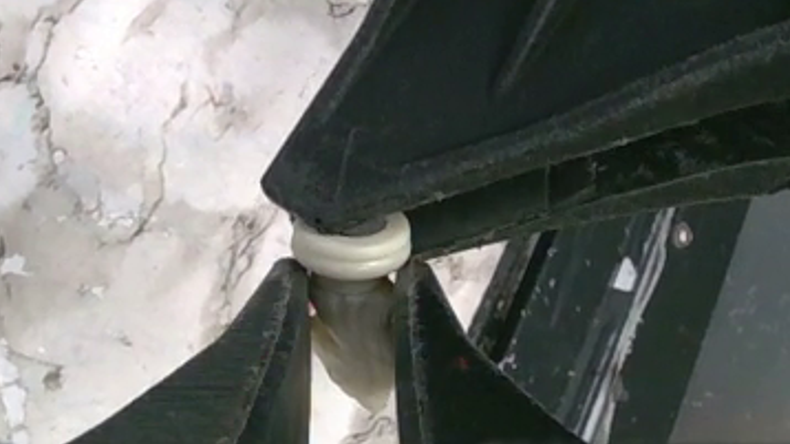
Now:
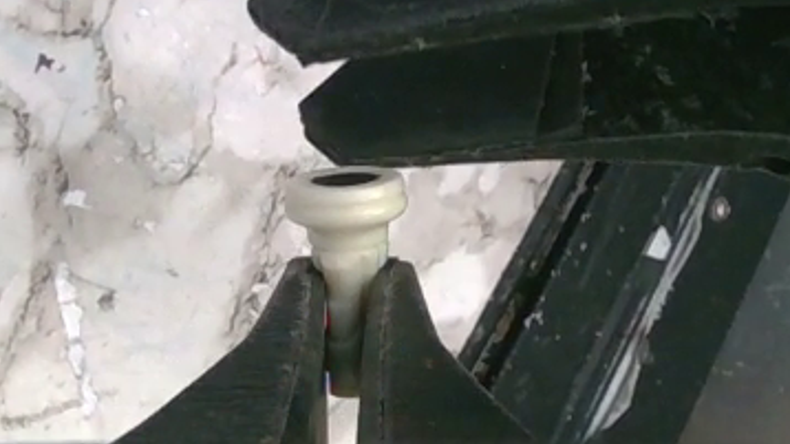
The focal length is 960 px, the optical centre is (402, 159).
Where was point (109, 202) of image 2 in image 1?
[52, 267]
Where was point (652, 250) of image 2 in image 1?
[618, 282]
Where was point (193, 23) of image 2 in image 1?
[138, 63]
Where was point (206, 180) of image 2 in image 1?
[159, 235]
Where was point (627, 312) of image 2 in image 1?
[598, 348]
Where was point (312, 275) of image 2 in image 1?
on the gripper
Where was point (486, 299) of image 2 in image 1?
hidden
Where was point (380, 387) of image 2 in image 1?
on the gripper
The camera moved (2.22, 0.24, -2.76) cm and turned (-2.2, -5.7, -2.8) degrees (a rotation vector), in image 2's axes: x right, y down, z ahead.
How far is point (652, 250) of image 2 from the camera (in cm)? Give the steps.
Same point in image 1: (618, 282)
Lens distortion: small
Corrected for the turn = (618, 282) rotated by (2.2, 5.7, 2.8) degrees = (714, 261)
Parallax in x = 714 - 652 = 62 px
Pixels from centre = 714 - 402 = 312 px
Depth = (focal length × move right - pixels from centre × move ahead) / parallax = (960 × 2.22 - 312 × (-2.76)) / 62 = (2131.2 - (-861.12)) / 62 = 2992.32 / 62 = 48.3 cm
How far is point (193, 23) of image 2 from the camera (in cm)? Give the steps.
Same point in image 1: (138, 63)
Lens distortion: small
Corrected for the turn = (138, 63) rotated by (2.2, 5.7, 2.8) degrees = (243, 18)
Parallax in x = 243 - 193 = 50 px
Pixels from centre = 243 - 402 = -159 px
Depth = (focal length × move right - pixels from centre × move ahead) / parallax = (960 × 2.22 - (-159) × (-2.76)) / 50 = (2131.2 - 438.84) / 50 = 1692.36 / 50 = 33.8 cm
